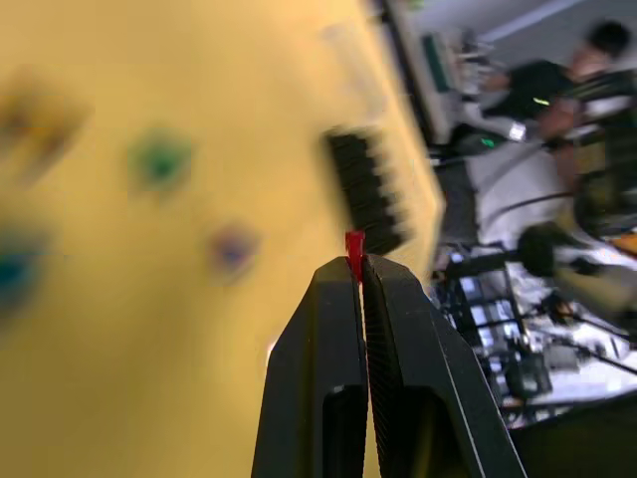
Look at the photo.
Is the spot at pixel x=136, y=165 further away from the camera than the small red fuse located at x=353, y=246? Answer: Yep
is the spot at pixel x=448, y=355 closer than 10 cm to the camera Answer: Yep
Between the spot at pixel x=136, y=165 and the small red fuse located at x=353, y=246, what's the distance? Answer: I get 9.2 cm.
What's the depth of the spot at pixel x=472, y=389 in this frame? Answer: Roughly 6.0 cm.
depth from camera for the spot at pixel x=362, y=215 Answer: Estimated at 29.0 cm.
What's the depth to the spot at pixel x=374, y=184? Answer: That's 29.3 cm.
